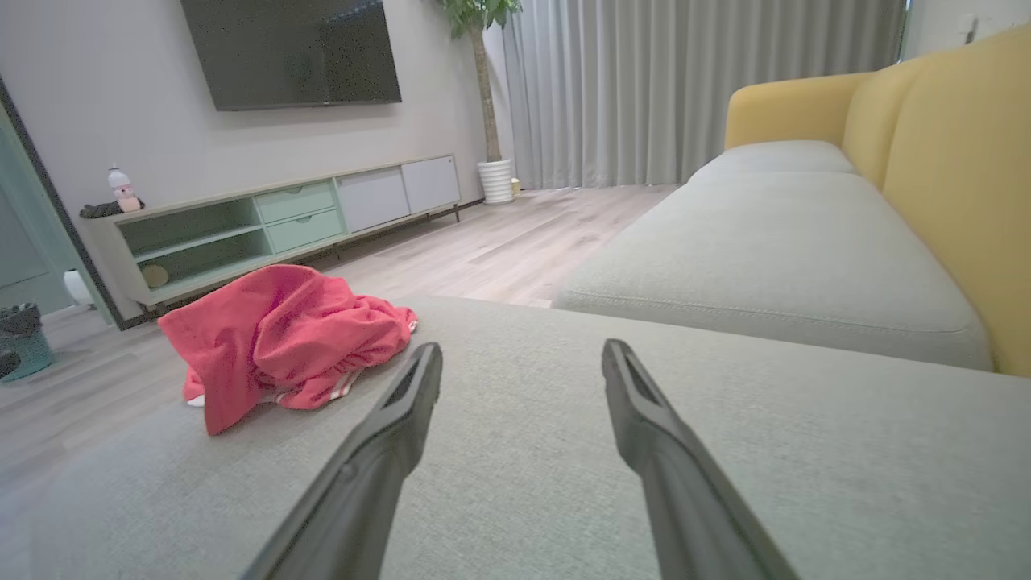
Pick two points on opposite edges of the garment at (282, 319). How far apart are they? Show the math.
Real size ≈ 12.9 cm
Edges: (259, 269), (322, 404)
Size in the image = √((322 - 259)² + (404 - 269)²) = 149 px
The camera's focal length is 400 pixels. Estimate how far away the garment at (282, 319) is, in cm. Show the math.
Depth = focal length · real size / size in the image = 400 · 12.9 / 149 = 34.6 cm
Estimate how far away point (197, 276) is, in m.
1.761
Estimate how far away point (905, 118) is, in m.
0.995
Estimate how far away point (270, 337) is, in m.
0.335
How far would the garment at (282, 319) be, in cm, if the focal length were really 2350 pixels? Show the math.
Depth = focal length · real size / size in the image = 2350 · 12.9 / 149 = 203.5 cm
